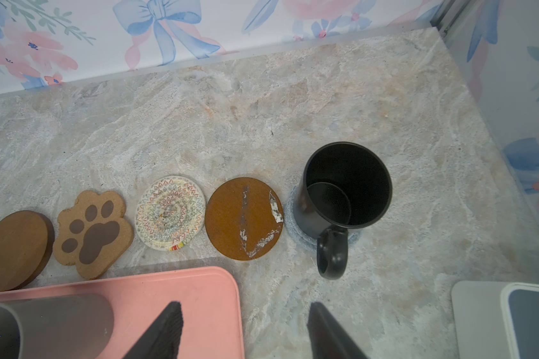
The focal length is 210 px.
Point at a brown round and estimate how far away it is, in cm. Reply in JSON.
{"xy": [242, 225], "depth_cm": 29.2}
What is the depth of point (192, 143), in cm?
35.4
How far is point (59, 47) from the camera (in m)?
0.391
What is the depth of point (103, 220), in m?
0.322
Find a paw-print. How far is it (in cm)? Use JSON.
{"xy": [95, 233], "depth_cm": 31.7}
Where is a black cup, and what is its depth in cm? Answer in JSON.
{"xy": [345, 192], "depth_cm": 28.6}
